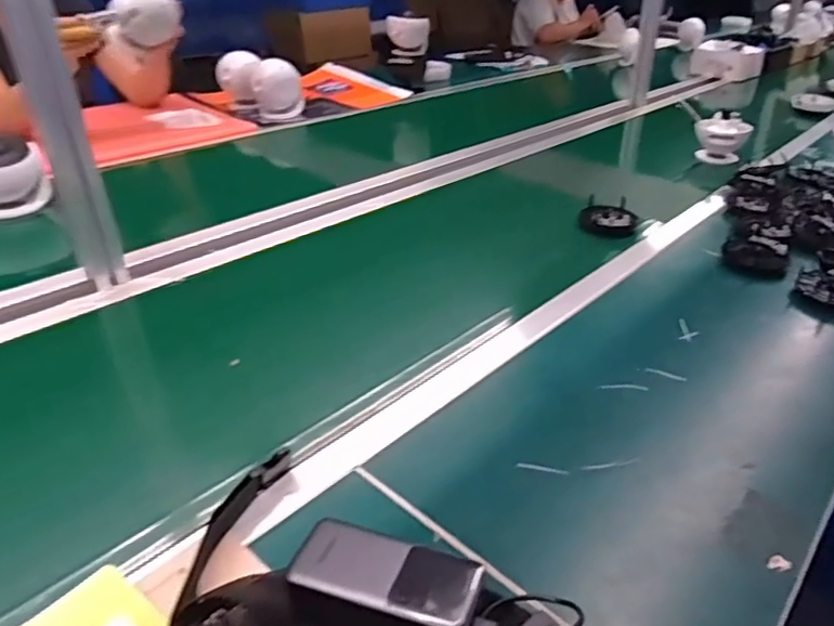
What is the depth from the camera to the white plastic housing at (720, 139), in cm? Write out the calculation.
Opposite edges: (694, 130), (753, 130)
Actual size parallel to the image plane: about 13.4 cm
Size in pixels = 753 - 694 = 59 px
Focal length: about 620 px
Distance = focal length * actual size / size in pixels = 620 * 13.4 / 59 = 140.8 cm
